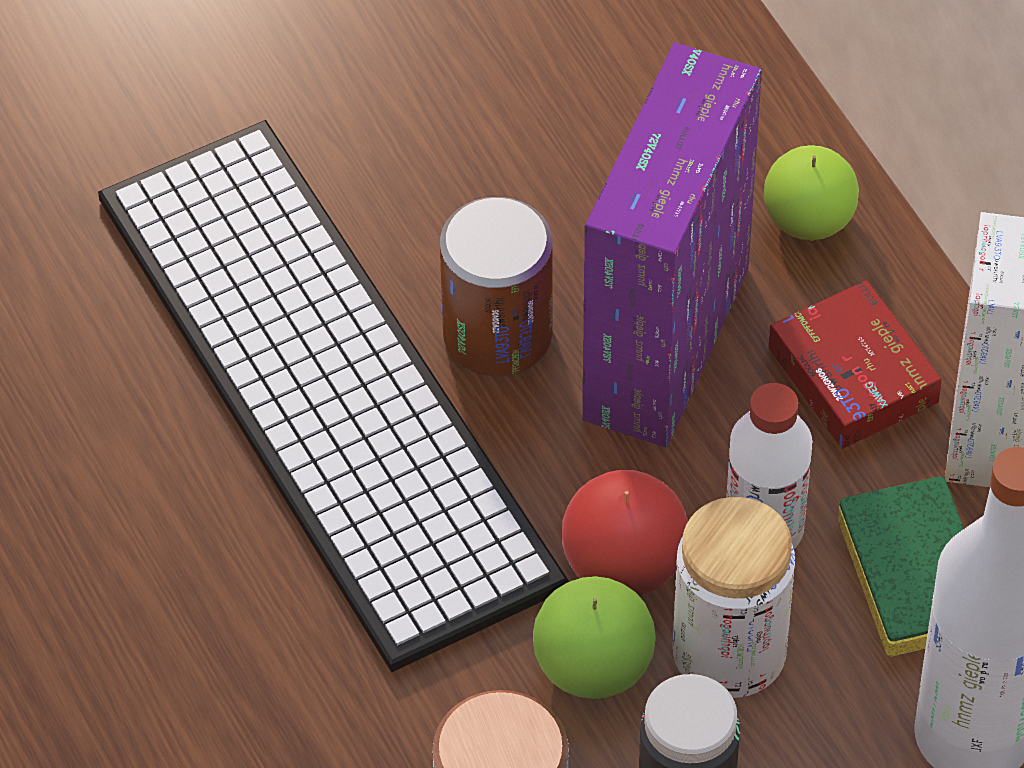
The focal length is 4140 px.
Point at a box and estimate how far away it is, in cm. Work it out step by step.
Location: (854, 364)
Edge pixels: (812, 305), (897, 422)
Span in the image = sqrt((897 - 812)^2 + (422 - 305)^2) = 145 px
Real span: about 9.9 cm
Distance from the camera = focal length * real span / span in the image = 4140 * 9.9 / 145 = 282.7 cm
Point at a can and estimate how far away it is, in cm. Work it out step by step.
Location: (497, 286)
Edge pixels: (496, 197), (496, 375)
Span in the image = 375 - 197 = 178 px
Real span: about 12.5 cm
Distance from the camera = focal length * real span / span in the image = 4140 * 12.5 / 178 = 290.7 cm
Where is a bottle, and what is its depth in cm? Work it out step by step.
Location: (772, 456)
Edge pixels: (729, 461), (809, 467)
Span in the image = sqrt((809 - 729)^2 + (467 - 461)^2) = 80 px
Real span: about 5.1 cm
Distance from the camera = focal length * real span / span in the image = 4140 * 5.1 / 80 = 263.9 cm
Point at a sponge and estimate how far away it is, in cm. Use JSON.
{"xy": [900, 554], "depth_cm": 267.1}
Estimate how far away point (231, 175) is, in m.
2.861
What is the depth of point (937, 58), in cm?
354.0
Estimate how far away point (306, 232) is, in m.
2.833
